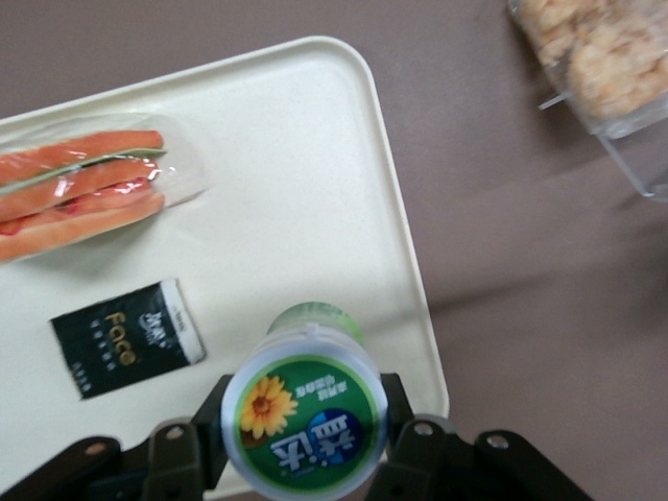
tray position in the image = column 313, row 188
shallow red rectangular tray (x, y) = Not in frame.
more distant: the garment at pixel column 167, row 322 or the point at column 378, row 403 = No garment in view.
